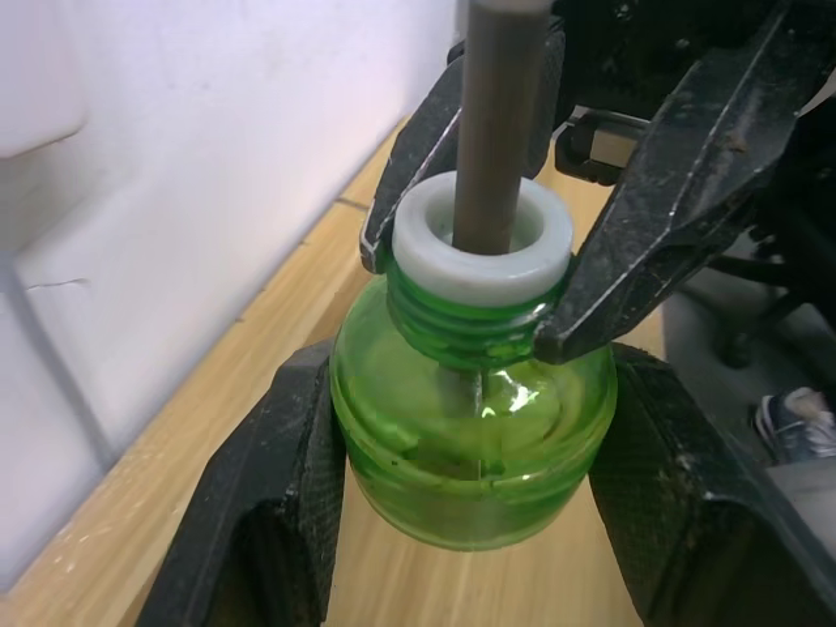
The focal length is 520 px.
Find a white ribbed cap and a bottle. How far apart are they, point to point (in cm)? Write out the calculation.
White ribbed cap: at (460, 277), depth ≈ 5.6 cm
Bottle: at (474, 438), depth ≈ 6.5 cm
Difference in the image plane ≈ 2.0 cm
Depth difference = 6.5 - 5.6 = 0.9 cm
Total distance = sqrt(difference in the image plane^2 + depth difference^2) = sqrt(2.0^2 + 0.9^2) = 2.2 cm
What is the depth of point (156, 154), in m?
0.27
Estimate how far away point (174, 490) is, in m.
0.27
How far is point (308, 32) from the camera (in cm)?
38.9
